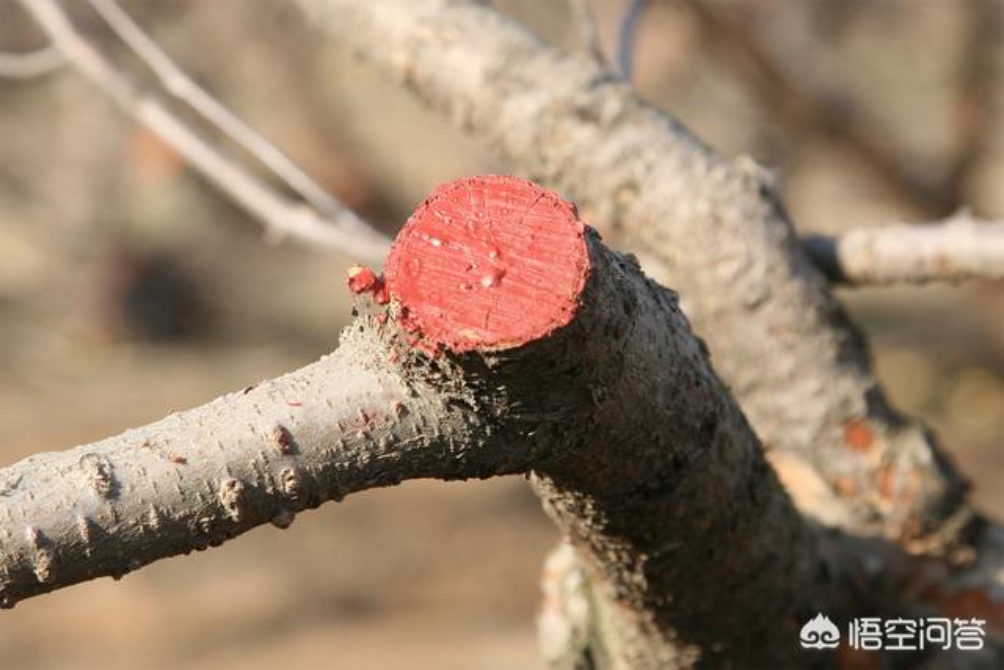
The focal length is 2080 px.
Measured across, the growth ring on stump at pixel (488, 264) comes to 4.0 centimetres.
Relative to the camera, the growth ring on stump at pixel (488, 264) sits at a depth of 41.2 centimetres.
